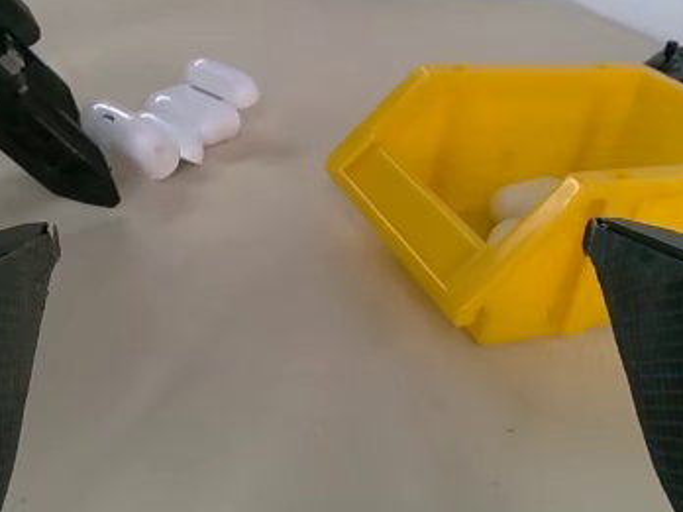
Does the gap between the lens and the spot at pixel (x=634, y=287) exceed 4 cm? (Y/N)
Y
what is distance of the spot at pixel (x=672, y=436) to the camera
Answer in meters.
0.09 m
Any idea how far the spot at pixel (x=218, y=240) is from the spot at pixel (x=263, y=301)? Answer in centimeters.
5 cm
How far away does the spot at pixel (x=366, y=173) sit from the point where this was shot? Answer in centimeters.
35 cm
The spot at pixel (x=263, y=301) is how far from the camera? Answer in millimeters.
316 mm
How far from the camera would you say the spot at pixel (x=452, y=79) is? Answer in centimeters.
36 cm
